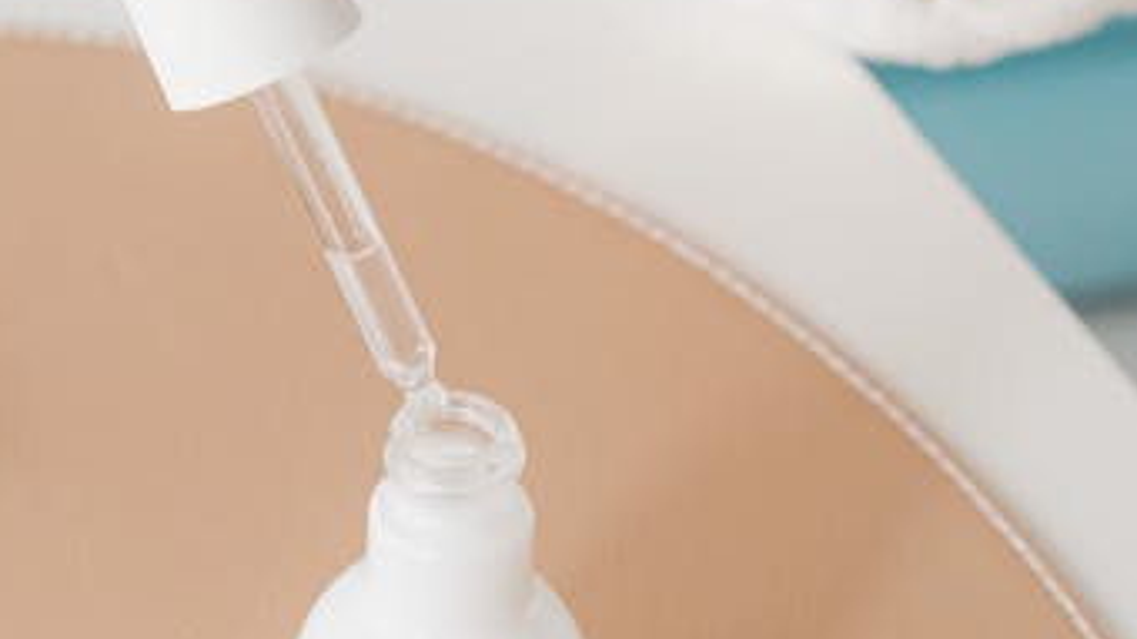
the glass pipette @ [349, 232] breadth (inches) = 0.3
